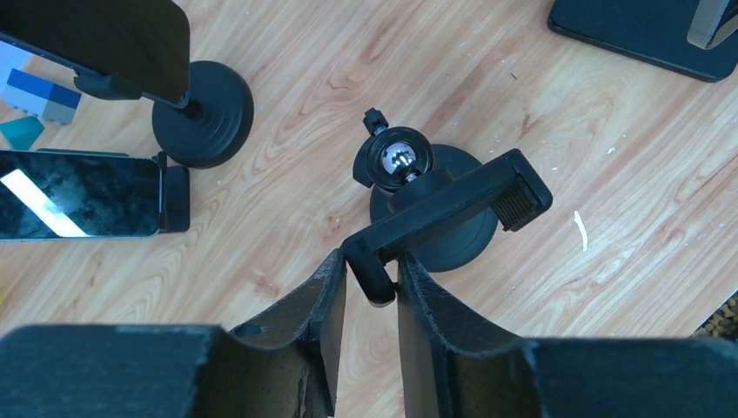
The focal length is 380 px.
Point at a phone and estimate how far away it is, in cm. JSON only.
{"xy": [75, 195], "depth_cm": 30.4}
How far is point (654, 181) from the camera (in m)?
0.303
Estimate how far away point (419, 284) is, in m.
0.106
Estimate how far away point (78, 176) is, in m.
0.306
